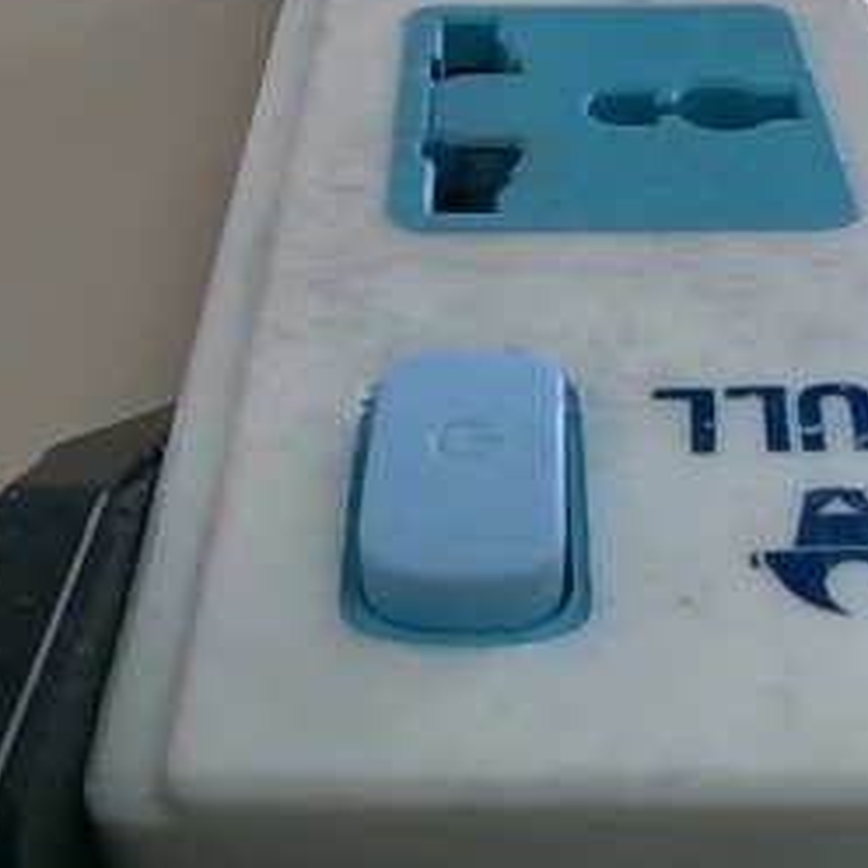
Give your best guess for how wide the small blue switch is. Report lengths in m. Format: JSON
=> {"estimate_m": 0.011}
